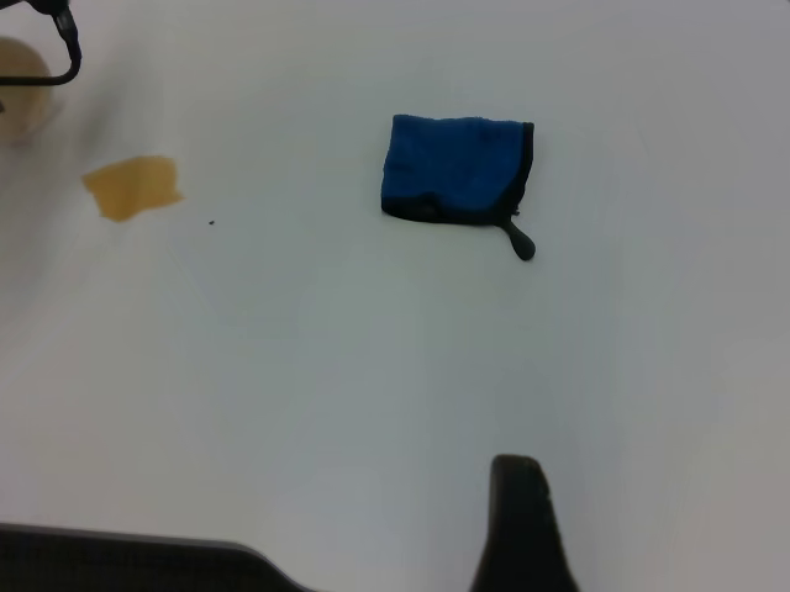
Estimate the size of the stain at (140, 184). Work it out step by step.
Real span ≈ 6.7 cm
Edges: (96, 200), (176, 172)
Apparent span = √((176 − 96)² + (200 − 172)²) = 85 px
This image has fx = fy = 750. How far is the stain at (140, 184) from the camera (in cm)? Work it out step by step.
Distance from the camera = focal length × real span ÷ apparent span = 750 × 6.7 ÷ 85 = 59.1 cm
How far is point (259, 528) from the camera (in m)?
0.468
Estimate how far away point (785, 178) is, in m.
0.615
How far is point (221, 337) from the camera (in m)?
0.540
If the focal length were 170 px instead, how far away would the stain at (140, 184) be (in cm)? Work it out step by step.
Distance from the camera = focal length × real span ÷ apparent span = 170 × 6.7 ÷ 85 = 13.4 cm
